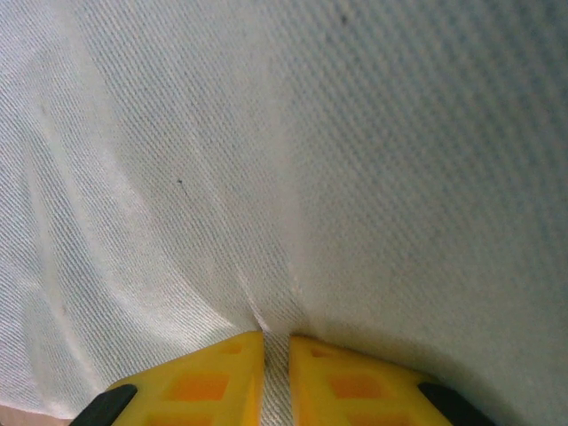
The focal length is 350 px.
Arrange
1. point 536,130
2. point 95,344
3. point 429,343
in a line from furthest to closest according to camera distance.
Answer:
point 95,344, point 429,343, point 536,130

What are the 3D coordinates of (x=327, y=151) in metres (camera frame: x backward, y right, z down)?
(-0.055, 0.007, -0.010)

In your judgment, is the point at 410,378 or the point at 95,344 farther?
the point at 95,344

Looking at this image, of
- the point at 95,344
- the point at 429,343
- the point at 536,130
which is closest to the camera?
the point at 536,130

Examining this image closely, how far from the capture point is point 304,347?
0.08 metres

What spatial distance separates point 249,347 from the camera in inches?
3.11

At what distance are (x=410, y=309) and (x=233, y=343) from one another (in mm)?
42

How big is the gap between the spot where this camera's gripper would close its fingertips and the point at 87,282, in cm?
7.1

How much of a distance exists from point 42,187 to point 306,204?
0.10m

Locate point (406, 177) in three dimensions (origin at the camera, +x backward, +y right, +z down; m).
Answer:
(-0.050, 0.018, -0.006)

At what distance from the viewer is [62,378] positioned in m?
0.14

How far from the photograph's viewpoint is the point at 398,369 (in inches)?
2.69

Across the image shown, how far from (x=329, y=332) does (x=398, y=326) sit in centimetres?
1.7

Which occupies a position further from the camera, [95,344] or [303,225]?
[95,344]

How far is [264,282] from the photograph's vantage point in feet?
0.26

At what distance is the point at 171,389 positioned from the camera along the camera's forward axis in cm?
6.3

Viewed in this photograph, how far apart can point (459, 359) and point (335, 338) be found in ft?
0.08

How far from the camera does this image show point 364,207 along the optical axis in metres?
0.06

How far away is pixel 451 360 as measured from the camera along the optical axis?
0.203ft

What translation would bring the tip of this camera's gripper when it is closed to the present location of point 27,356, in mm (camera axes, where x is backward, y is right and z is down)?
(-43, -102, 20)

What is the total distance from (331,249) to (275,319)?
0.03 m

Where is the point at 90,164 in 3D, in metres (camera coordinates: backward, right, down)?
(-0.101, -0.056, -0.015)

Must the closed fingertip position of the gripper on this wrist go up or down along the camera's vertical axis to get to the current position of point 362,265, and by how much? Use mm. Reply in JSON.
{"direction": "up", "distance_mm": 27}

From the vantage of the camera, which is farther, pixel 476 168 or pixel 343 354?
pixel 343 354

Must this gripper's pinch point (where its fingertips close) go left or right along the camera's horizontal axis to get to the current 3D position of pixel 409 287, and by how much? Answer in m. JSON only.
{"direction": "right", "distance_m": 0.021}

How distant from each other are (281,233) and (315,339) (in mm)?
29

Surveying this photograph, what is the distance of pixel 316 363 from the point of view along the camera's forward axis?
73 millimetres
